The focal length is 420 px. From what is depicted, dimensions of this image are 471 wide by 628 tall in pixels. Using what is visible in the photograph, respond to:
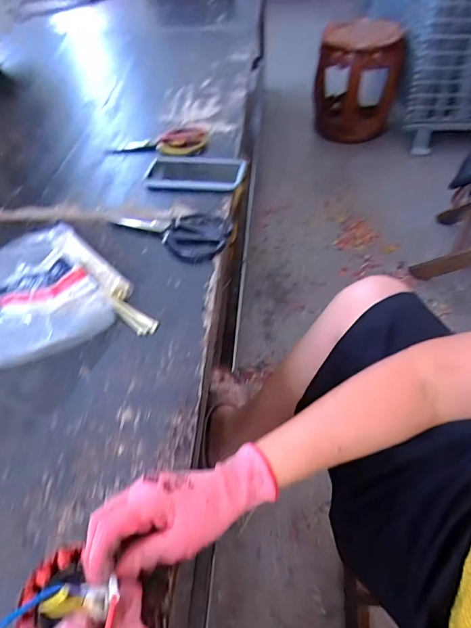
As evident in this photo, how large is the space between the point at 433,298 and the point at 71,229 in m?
1.029

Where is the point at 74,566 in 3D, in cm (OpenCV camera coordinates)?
(-13.3, 20.8, 35.1)

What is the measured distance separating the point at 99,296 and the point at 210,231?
0.193m

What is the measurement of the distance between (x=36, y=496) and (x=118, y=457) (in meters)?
0.082

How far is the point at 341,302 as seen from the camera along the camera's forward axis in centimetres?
61.9

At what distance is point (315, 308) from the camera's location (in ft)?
4.167

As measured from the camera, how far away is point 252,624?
783 millimetres

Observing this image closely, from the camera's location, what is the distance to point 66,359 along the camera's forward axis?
511mm

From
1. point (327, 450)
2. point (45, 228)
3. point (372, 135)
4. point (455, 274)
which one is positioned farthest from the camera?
point (372, 135)

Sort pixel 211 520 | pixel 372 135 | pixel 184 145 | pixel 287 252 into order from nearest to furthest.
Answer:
pixel 211 520 < pixel 184 145 < pixel 287 252 < pixel 372 135

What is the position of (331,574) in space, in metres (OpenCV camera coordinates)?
(0.187, 0.510, 0.831)

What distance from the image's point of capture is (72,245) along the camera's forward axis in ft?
2.044

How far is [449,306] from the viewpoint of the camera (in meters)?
1.238

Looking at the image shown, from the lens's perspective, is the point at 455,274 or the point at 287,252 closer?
the point at 455,274

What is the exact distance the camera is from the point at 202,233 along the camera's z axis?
25.02 inches

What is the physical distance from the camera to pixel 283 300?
1.299 metres

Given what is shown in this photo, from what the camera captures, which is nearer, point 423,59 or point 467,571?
point 467,571

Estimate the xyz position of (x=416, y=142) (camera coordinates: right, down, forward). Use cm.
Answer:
(71.0, -67.3, 166.6)

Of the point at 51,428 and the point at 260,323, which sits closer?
the point at 51,428

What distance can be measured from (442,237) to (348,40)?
31.64 inches

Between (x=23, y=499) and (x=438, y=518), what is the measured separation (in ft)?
1.361

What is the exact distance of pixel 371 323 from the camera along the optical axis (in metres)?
0.559

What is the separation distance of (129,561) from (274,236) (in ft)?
3.968
